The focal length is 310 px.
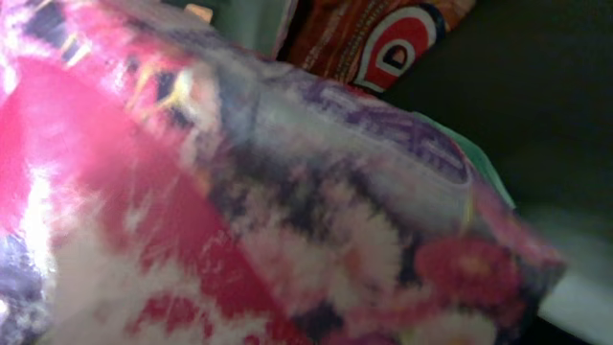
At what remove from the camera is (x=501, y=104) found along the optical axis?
0.106m

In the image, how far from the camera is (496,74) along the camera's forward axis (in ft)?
0.345

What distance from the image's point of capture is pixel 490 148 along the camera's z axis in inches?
4.33

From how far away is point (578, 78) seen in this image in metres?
0.094

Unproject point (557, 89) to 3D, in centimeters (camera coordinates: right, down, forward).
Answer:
(7.9, -2.7, 9.8)

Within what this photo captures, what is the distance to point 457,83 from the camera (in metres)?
0.111

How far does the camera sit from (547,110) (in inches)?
3.95

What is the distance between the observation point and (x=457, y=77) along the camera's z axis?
0.364 ft

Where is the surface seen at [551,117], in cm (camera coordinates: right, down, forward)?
(7.9, -1.8, 10.0)

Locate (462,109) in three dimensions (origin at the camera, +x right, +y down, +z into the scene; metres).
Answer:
(0.055, -0.023, 0.113)

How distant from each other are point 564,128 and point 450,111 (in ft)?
0.114

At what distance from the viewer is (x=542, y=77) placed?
0.099 meters

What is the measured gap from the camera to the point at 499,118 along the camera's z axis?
10.7 centimetres
